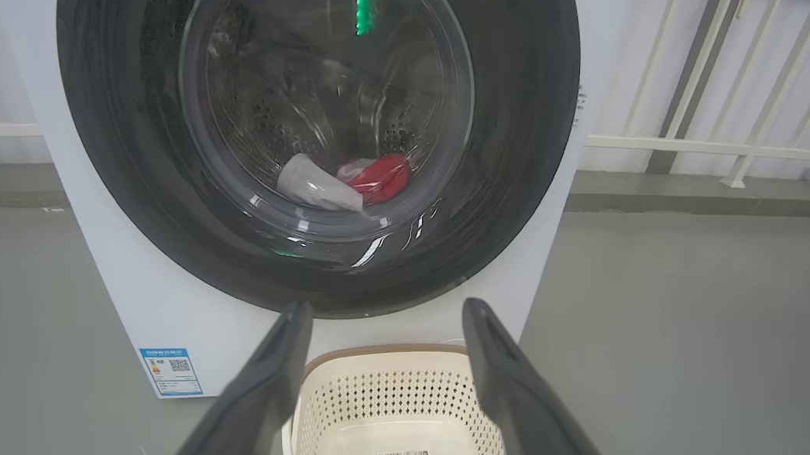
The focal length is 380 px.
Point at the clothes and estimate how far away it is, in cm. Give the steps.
Pixel: (375, 176)
Edge pixels: (348, 185), (409, 172)
Span in the image = √((409 − 348)² + (185 − 172)²) = 62 px
True span ≈ 8.7 cm
Distance = focal length × true span ÷ span in the image = 380 × 8.7 ÷ 62 = 53.3 cm
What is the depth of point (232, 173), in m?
0.452
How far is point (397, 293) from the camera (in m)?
0.459
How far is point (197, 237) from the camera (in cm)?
41.3
